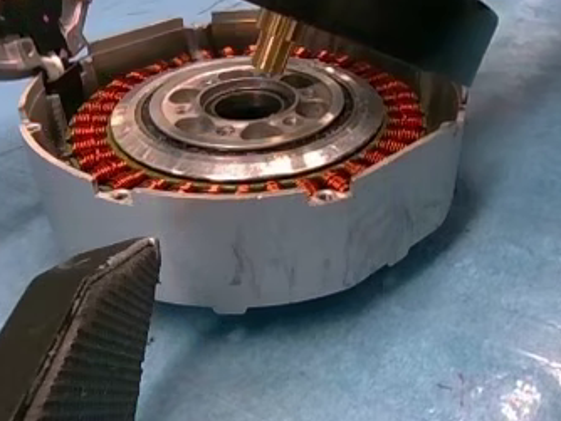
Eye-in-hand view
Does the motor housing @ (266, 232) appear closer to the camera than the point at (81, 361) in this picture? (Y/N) N
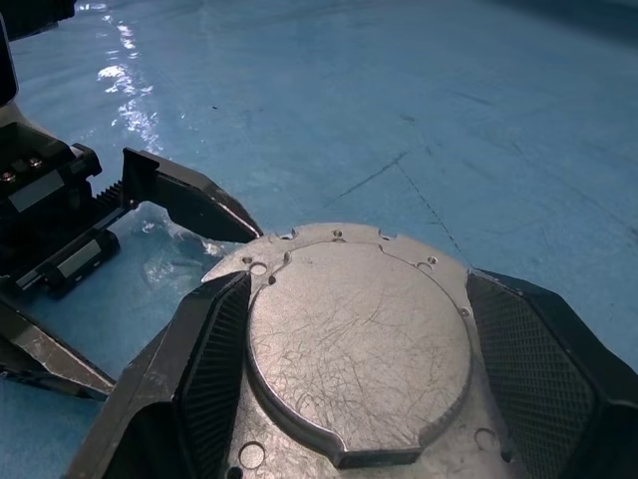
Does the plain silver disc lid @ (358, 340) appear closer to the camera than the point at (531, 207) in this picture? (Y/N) Y
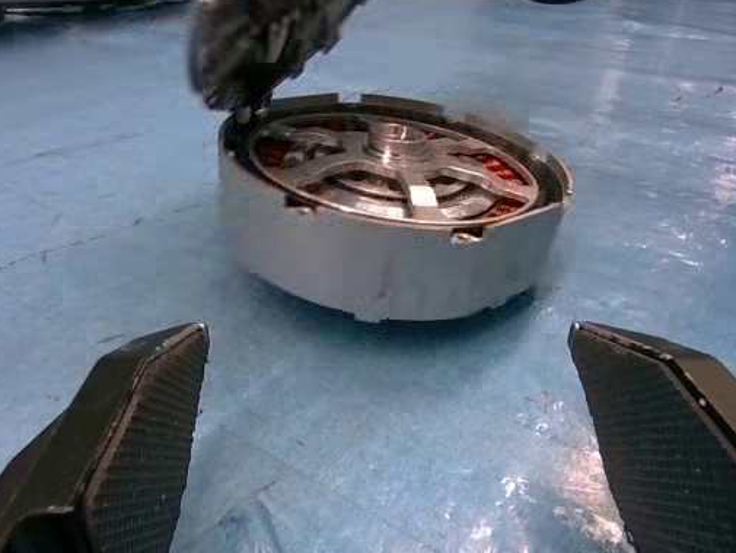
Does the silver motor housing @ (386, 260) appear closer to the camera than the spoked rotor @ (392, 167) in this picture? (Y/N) Y
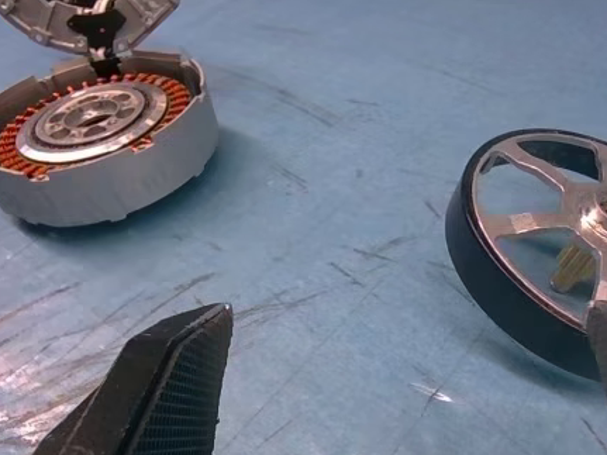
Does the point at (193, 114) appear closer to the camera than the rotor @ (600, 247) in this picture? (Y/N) N
